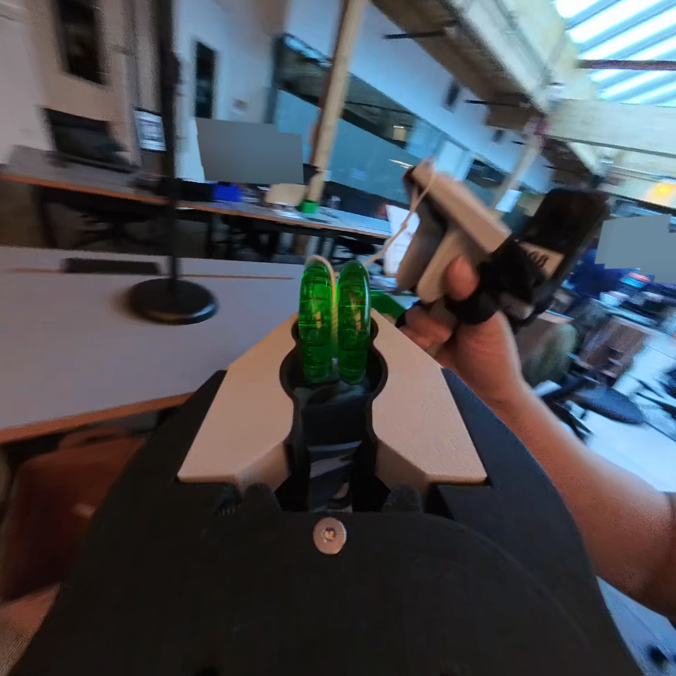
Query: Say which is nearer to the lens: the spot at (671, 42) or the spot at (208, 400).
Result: The spot at (208, 400), it seems.
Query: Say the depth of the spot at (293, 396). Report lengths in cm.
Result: 8.4 cm or so.
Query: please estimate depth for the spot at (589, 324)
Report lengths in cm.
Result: 211.5 cm from the camera.
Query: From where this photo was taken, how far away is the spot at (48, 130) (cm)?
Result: 204.1 cm.
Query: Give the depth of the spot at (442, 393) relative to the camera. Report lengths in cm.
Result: Estimated at 8.5 cm.
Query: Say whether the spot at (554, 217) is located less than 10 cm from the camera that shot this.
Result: Nope
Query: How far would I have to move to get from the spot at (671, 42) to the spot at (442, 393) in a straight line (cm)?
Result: Close to 822.1 cm.
